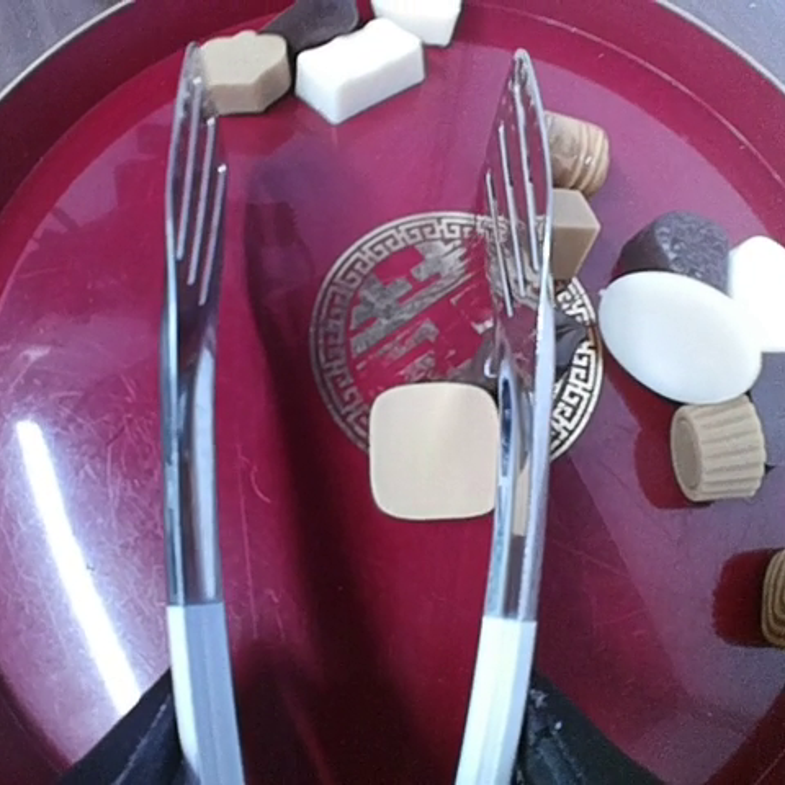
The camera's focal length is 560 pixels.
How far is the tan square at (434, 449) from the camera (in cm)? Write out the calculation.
Physical span ≈ 2.7 cm
Opposite edges: (434, 383), (434, 519)
Apparent span = 519 - 383 = 136 px
Depth = focal length · physical span / apparent span = 560 · 2.7 / 136 = 11.1 cm
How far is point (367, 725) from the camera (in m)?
0.100
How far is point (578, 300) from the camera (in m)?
0.128
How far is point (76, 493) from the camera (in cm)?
11.7
